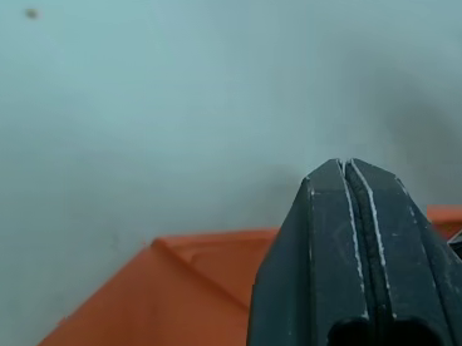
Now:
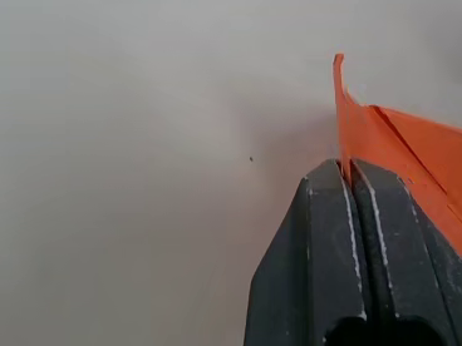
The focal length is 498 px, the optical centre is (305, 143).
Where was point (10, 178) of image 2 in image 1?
out of view
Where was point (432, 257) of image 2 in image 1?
on the gripper
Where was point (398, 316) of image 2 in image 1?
on the gripper
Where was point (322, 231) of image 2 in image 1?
on the gripper
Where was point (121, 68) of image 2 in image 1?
out of view
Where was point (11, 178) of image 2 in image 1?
out of view
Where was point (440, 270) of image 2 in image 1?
on the gripper
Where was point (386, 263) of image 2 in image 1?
on the gripper
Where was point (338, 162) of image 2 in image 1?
on the gripper
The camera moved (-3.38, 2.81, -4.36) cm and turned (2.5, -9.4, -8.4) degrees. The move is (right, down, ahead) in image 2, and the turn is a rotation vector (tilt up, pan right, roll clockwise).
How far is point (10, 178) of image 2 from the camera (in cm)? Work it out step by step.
Same point in image 1: out of view, so can't triangulate
Depth ≈ 12.1 cm
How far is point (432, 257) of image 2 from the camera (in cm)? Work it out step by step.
Same point in image 1: it moves with the camera, so can't triangulate
Depth ≈ 6.7 cm
